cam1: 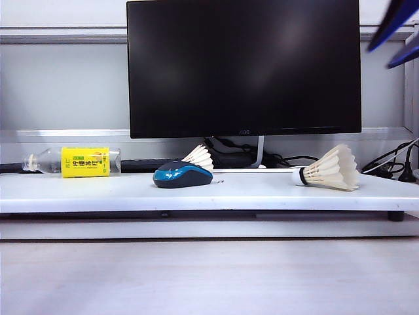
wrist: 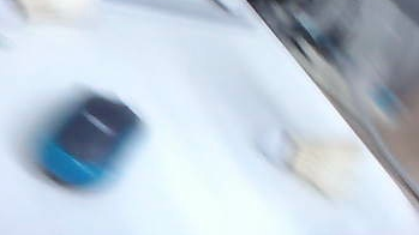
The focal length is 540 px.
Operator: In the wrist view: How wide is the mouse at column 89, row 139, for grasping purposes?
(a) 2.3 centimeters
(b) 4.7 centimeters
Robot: b
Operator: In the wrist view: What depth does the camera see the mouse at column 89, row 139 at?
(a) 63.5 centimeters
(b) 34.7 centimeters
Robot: b
